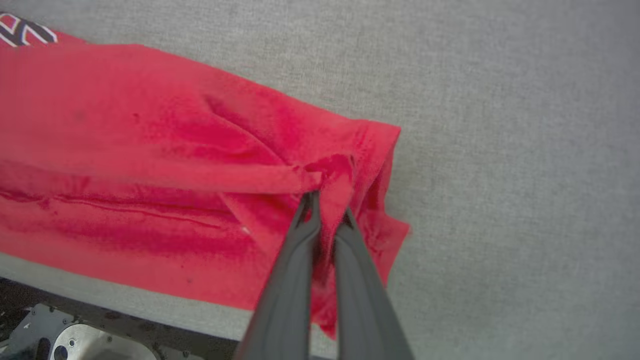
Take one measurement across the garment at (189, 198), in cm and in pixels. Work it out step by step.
Real size: about 13.2 cm
Edges: (166, 293), (221, 70)
Size in pixels = sqrt((221 - 166)^2 + (293 - 70)^2) = 230 px
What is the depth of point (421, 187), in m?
0.146
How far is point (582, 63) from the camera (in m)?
0.154
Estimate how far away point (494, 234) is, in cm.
14.5
